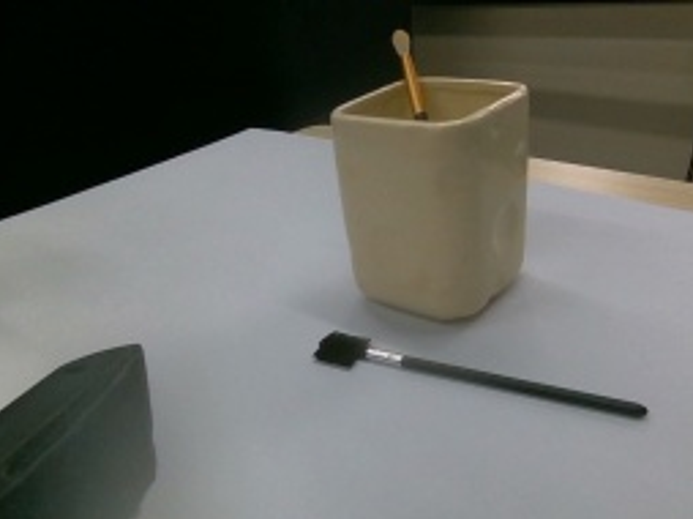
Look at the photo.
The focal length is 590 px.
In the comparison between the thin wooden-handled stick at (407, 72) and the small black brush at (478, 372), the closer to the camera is the small black brush.
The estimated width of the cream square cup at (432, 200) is 9.8 cm.
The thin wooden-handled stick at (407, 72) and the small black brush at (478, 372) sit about 17.5 cm from each other.
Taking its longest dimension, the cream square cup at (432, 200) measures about 13.8 cm.
